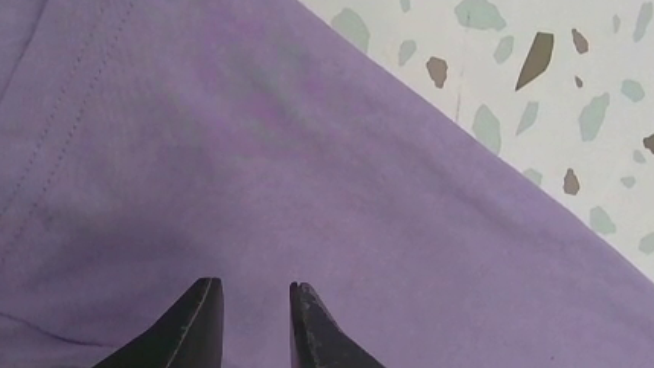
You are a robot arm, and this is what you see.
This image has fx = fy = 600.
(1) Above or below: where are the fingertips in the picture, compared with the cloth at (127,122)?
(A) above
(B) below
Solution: (B) below
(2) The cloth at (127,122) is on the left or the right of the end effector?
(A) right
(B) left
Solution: (B) left
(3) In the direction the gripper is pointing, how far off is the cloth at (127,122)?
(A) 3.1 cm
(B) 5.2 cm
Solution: (B) 5.2 cm
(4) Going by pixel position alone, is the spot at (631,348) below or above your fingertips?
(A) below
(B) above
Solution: (A) below
